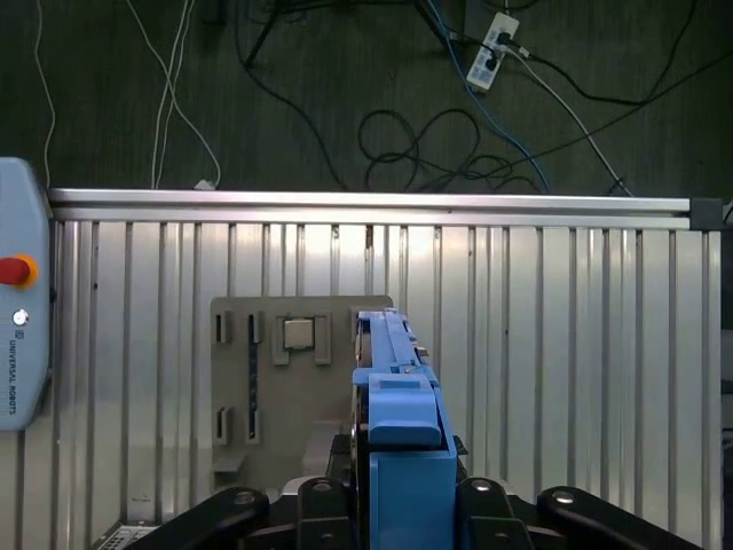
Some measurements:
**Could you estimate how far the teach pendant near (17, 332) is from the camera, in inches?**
19 in, roughly.

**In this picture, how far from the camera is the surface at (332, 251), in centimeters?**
53 cm, roughly.

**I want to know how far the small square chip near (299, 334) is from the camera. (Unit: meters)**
It's 0.51 m away.

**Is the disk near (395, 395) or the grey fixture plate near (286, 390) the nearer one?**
The disk.

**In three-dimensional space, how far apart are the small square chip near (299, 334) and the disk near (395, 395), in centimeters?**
Looks like 40 cm.

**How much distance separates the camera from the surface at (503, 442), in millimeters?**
Roughly 527 mm from the viewpoint.

